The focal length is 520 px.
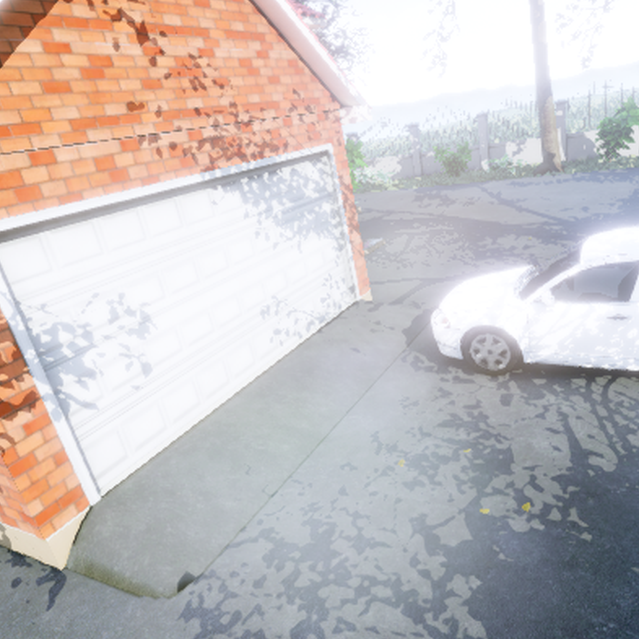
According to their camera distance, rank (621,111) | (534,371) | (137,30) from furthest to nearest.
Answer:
(621,111)
(534,371)
(137,30)

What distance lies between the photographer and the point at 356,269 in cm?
879

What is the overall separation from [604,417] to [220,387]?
431 centimetres

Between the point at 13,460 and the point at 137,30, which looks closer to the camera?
the point at 13,460

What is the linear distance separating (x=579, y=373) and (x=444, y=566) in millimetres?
3170

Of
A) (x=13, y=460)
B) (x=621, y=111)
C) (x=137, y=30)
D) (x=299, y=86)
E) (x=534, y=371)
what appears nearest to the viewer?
(x=13, y=460)

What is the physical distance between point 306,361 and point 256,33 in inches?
165

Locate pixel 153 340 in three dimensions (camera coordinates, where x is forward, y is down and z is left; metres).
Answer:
(5.65, 0.21, 1.67)

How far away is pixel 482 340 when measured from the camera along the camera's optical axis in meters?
6.17

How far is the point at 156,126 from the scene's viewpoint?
5.46 metres

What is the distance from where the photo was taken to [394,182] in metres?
24.7

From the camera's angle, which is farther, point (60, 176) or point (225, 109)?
point (225, 109)

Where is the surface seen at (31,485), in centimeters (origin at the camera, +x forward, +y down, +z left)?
(459, 135, 230)

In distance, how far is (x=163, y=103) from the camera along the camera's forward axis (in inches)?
217

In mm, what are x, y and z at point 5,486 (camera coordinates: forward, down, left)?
(4669, 1377, 2540)

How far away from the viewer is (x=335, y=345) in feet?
24.4

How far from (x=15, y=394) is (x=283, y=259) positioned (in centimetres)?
374

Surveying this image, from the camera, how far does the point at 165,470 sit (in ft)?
17.6

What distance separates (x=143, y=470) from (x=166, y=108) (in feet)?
12.0

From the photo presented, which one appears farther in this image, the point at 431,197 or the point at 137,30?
the point at 431,197

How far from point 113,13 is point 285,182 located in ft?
9.33

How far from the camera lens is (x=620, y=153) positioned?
19.7 meters

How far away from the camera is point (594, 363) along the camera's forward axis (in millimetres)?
5452
